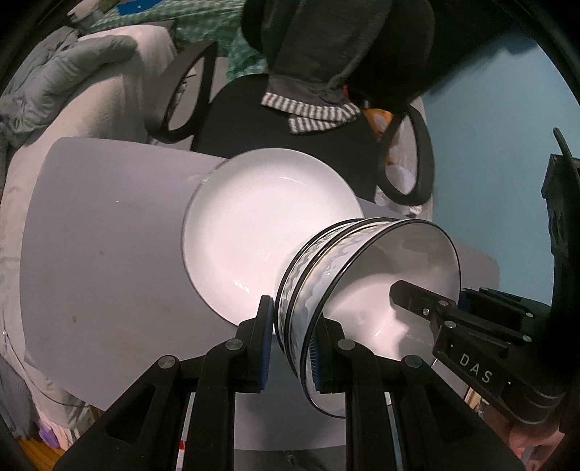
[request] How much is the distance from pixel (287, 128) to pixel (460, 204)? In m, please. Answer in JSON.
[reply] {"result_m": 0.533}
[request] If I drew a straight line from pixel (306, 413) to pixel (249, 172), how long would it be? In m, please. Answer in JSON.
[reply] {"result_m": 0.297}
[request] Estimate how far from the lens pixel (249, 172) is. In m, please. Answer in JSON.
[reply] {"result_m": 0.197}
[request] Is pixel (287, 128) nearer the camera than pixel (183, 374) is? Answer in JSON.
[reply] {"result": false}
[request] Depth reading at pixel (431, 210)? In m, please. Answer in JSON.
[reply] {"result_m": 0.623}
